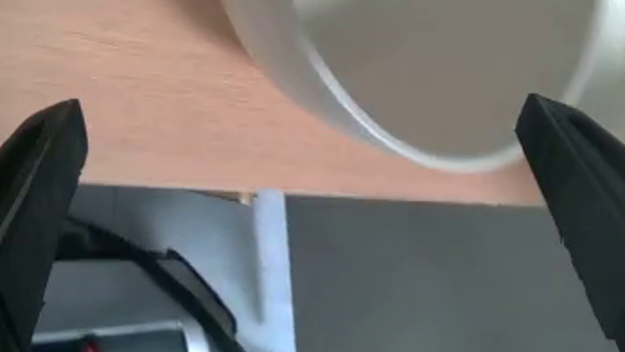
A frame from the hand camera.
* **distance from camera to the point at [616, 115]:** 33 centimeters
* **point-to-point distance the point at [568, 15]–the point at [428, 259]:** 60 centimeters
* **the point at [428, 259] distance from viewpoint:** 78 centimeters
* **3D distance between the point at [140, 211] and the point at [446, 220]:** 49 centimeters
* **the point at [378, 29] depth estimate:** 21 centimeters
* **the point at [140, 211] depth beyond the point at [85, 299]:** 25 centimeters
